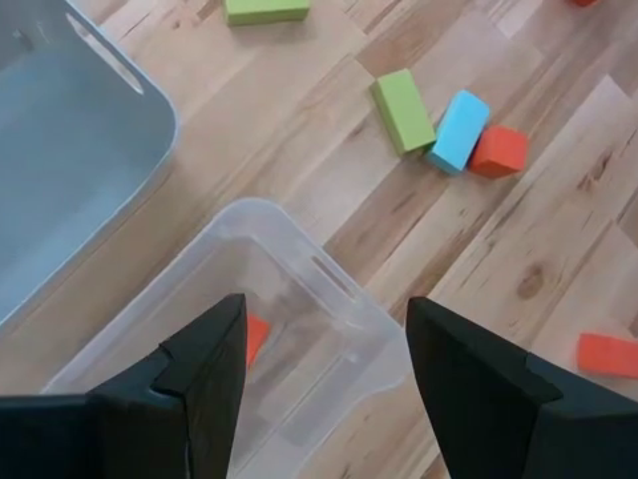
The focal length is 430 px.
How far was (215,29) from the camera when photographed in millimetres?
317

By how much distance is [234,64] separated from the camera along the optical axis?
12.55 inches

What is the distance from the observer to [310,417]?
31.4 cm

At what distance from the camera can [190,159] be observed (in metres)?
0.305

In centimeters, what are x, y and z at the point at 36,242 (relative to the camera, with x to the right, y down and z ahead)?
(-18.6, 0.2, 27.3)

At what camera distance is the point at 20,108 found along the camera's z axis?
0.275 metres

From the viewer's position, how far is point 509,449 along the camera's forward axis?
6.5 cm

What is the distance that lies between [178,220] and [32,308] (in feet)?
0.361

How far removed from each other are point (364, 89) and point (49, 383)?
30.8 cm

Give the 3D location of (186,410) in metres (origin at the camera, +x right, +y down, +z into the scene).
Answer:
(-0.019, 0.025, 0.062)

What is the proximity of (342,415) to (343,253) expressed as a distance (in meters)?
0.121

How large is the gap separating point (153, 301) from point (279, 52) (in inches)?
8.14

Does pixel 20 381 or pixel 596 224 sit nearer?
pixel 20 381

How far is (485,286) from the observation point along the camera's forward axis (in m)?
0.359

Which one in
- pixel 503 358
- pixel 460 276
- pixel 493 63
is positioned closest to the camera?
pixel 503 358

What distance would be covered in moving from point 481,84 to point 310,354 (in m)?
0.267

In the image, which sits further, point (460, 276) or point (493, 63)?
point (493, 63)

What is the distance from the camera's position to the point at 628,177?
1.326ft

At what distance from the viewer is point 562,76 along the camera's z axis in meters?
0.394

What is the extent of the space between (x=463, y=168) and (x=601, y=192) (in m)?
0.140

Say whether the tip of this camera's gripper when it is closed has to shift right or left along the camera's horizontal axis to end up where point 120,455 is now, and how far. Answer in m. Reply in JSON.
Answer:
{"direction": "left", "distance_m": 0.026}

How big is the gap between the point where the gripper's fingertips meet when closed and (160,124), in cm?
19.7

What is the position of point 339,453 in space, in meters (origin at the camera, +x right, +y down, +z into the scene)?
(0.015, 0.159, 0.318)

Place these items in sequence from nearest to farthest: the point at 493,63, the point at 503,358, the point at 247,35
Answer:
1. the point at 503,358
2. the point at 247,35
3. the point at 493,63

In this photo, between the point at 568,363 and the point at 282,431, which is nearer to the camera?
the point at 282,431

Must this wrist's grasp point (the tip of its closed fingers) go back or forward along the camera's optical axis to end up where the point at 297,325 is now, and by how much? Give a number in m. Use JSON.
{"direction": "forward", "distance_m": 0.206}

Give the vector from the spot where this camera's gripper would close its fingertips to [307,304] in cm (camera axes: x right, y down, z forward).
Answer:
(-1.4, 2.8, 21.0)
